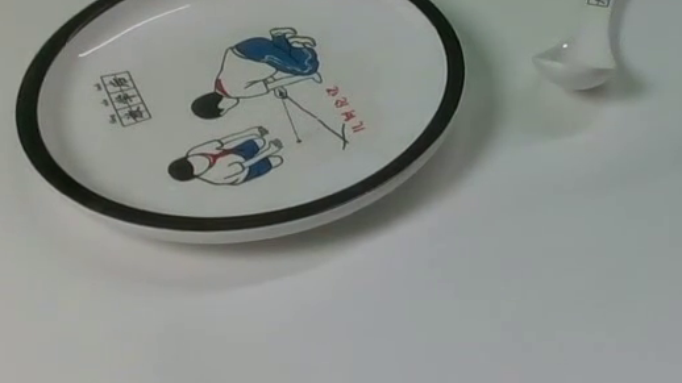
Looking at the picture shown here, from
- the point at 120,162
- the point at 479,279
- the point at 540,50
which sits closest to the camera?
the point at 479,279

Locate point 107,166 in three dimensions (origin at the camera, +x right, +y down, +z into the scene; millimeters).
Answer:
(-96, -11, 511)

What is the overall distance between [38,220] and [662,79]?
27.8 cm

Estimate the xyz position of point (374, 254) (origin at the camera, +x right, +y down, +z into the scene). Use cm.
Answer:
(1.3, 2.5, 47.1)

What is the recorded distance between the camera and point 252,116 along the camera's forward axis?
528mm

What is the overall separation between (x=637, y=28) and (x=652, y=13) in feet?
0.05

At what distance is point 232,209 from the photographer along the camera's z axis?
1.596 feet

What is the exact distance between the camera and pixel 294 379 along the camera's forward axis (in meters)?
0.43

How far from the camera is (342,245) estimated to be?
0.48 m

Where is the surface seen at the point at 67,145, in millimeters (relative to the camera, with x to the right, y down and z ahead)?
(-113, -20, 515)

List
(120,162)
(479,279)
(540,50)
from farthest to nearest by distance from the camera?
1. (540,50)
2. (120,162)
3. (479,279)

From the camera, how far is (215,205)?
1.603 ft

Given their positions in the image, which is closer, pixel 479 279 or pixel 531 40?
pixel 479 279

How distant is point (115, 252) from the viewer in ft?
1.59

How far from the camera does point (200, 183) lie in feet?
1.64

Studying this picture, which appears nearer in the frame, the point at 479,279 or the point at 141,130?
the point at 479,279

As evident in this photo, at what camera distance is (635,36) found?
1.838 feet

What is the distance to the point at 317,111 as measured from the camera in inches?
20.77

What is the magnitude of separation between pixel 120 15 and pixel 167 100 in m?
0.06

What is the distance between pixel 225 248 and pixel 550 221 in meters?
0.13

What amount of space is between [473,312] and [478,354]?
0.02 meters

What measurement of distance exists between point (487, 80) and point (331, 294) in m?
0.14

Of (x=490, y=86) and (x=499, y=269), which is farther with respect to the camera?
(x=490, y=86)
